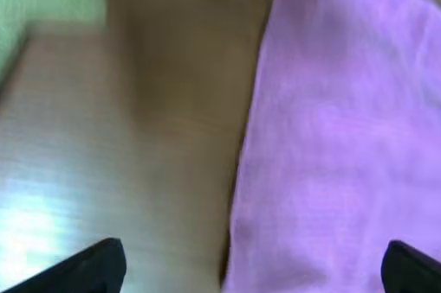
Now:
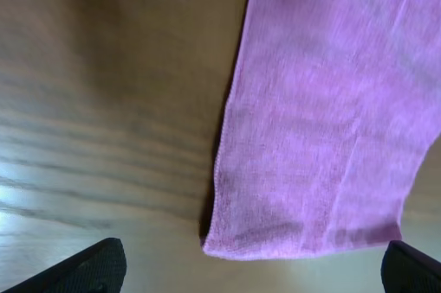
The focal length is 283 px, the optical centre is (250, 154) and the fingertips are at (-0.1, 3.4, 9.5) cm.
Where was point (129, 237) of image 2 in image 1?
[148, 282]
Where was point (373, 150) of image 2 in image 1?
[404, 193]
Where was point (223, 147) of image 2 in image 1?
[238, 196]
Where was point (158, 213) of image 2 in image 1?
[176, 259]
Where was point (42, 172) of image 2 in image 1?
[70, 222]
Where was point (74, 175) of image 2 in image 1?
[98, 223]
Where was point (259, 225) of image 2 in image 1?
[281, 271]
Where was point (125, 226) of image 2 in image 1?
[144, 271]
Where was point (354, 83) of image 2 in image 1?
[375, 127]
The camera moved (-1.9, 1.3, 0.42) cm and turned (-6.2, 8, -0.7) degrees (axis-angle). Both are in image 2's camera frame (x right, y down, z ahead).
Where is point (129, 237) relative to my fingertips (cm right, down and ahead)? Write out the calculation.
In image 1: (148, 282)
Lens distortion: small
Without the rotation = (148, 282) rotated by (6.2, -8, 0.7) degrees = (105, 252)
Shift in x = 105 - 129 = -24 px
Pixels from centre = 105 - 250 = -145 px
Depth = (focal length * move right - pixels from centre * move ahead) / shift = (283 * (-1.9) - (-145) * 0.42) / (-24) = (-537.7 - (-60.9)) / (-24) = -476.8 / (-24) = 19.9 cm
Right of the camera = (x - centre x) * depth / focal length = (129 - 250) * 19.9 / 283 = -8.5 cm
Down from the camera = (y - centre y) * depth / focal length = (237 - 154) * 19.9 / 283 = 5.8 cm
From the fingertips = (right, down, depth) - fingertips = (-8.5, 5.8, 19.9) - (-0.1, 3.4, 9.5) = (-8.4, 2.4, 10.4) cm
Between the fingers? no
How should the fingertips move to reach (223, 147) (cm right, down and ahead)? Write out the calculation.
In image 1: (238, 196)
Lens distortion: small
Without the rotation = (238, 196) rotated by (6.2, -8, 0.7) degrees = (198, 165)
Shift in x = 198 - 223 = -25 px
Pixels from centre = 198 - 250 = -52 px
Depth = (focal length * move right - pixels from centre * move ahead) / shift = (283 * (-1.9) - (-52) * 0.42) / (-25) = (-537.7 - (-21.84)) / (-25) = -515.86 / (-25) = 20.6 cm
Right of the camera = (x - centre x) * depth / focal length = (223 - 250) * 20.6 / 283 = -2.0 cm
Down from the camera = (y - centre y) * depth / focal length = (147 - 154) * 20.6 / 283 = -0.5 cm
From the fingertips = (right, down, depth) - fingertips = (-2.0, -0.5, 20.6) - (-0.1, 3.4, 9.5) = (-1.9, -3.9, 11.1) cm
Between the fingers? no
